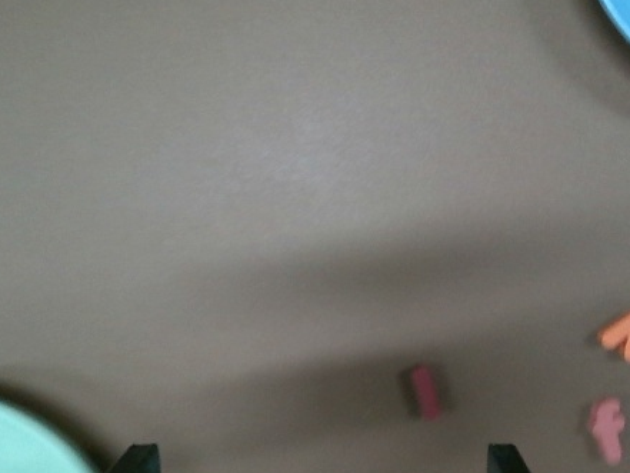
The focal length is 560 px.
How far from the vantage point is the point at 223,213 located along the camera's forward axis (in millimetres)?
291

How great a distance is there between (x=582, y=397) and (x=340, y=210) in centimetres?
16.3

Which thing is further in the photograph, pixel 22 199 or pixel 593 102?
pixel 22 199

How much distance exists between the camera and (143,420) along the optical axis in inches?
11.80

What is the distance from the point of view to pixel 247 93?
0.938ft

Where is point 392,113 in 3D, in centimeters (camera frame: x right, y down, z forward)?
(4.0, -6.3, 28.2)

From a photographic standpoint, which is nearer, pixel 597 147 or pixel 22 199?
pixel 597 147

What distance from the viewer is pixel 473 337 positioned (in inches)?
11.24

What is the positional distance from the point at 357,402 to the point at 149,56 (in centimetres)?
20.8

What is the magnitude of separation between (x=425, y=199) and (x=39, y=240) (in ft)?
0.66

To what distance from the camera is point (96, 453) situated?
302 mm

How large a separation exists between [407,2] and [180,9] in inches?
4.51

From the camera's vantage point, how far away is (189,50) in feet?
0.94

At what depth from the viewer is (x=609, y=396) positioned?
0.28 meters

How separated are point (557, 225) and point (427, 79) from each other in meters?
0.10

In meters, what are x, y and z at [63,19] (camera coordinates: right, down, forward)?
(-0.126, -0.109, 0.290)

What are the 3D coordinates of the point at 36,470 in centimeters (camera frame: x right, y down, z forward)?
(-14.4, 12.2, 29.6)

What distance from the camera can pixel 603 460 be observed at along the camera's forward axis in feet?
0.93

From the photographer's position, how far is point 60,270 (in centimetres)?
29.8

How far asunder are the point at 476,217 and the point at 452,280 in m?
0.04
